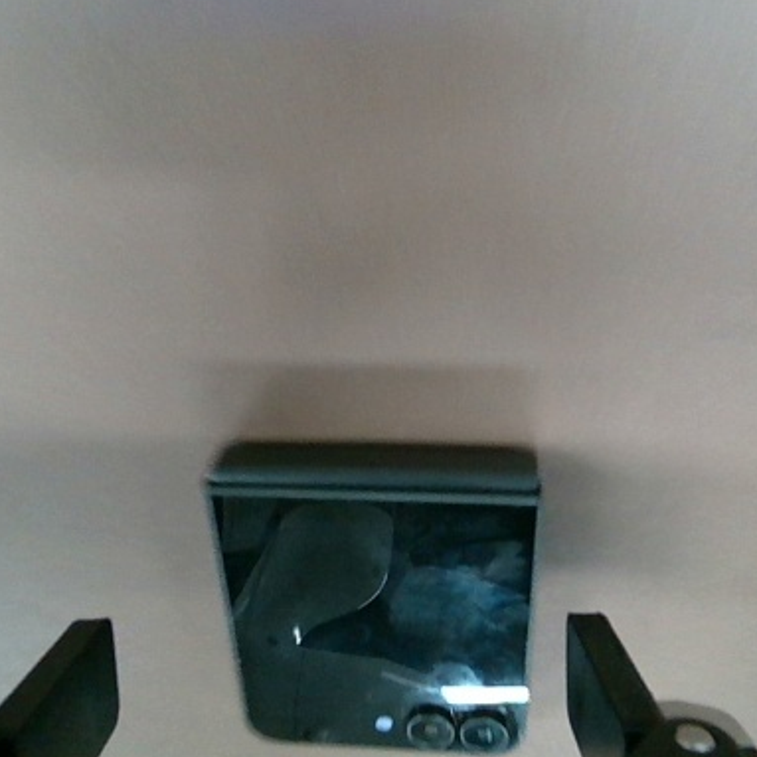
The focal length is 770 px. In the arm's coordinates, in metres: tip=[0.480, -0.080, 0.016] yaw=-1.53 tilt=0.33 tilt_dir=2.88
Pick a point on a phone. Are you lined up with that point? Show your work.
Phone: at (374, 597)
Where the gripper would land: (347, 602)
Offset right in the picture: about 0.006 m
Offset up in the picture: about 0.002 m
Picture right, in the arm's axes = (cos(yaw), sin(yaw)) = (cos(-1.53), sin(-1.53)) = (0.041, -0.999)
Picture up, in the arm's axes = (-sin(yaw), cos(yaw)) = (0.999, 0.041)
Move = offset right * picture right + offset up * picture up = 0.006 * (0.041, -0.999) + 0.002 * (0.999, 0.041) = (0.002, -0.006) m
New position = tip + move = (0.480, -0.080) + (0.002, -0.006) = (0.482, -0.086) m
Distance to move = sqrt(0.002^2 + (-0.006)^2) = 0.006 m
Lined up (within 0.02 m)? 0.006 < 0.02, so yes
